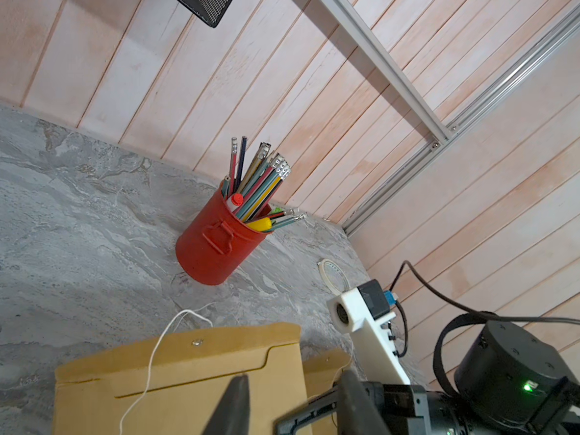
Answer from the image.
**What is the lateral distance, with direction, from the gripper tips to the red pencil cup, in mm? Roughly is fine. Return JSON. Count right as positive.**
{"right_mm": -97}

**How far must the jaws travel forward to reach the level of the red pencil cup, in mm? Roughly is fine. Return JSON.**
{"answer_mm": 295}

